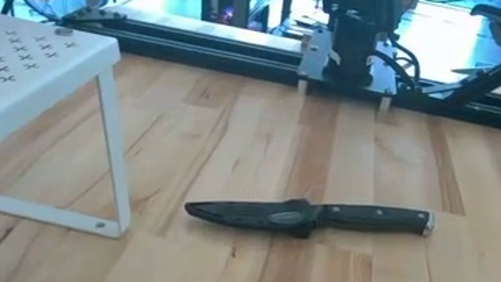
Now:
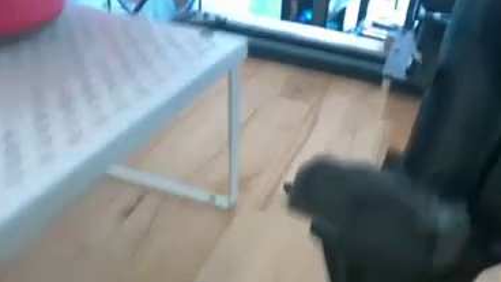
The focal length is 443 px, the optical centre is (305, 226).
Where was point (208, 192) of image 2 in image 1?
[95, 218]
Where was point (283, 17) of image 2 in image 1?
[204, 15]
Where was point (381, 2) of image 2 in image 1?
[304, 0]
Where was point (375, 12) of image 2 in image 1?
[298, 11]
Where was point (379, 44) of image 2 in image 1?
[297, 43]
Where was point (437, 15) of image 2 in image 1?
[350, 13]
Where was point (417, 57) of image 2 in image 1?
[334, 57]
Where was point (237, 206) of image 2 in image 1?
[131, 232]
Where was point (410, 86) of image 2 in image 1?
[329, 88]
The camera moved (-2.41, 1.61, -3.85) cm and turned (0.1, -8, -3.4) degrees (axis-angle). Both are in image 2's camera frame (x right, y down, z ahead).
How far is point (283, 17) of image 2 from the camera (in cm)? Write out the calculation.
Same point in image 1: (204, 15)
Lens distortion: small
With the camera's turn undone = (204, 15) rotated by (-0.1, 8, 3.4) degrees = (280, 16)
Shift in x = 280 - 283 = -3 px, too small to triangulate
Depth by eye ≈ 235.7 cm
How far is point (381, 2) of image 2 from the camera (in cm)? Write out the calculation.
Same point in image 1: (304, 0)
Lens distortion: small
With the camera's turn undone = (304, 0) rotated by (-0.1, 8, 3.4) degrees = (380, 1)
Shift in x = 380 - 381 = -1 px, too small to triangulate
Depth by eye ≈ 273.7 cm
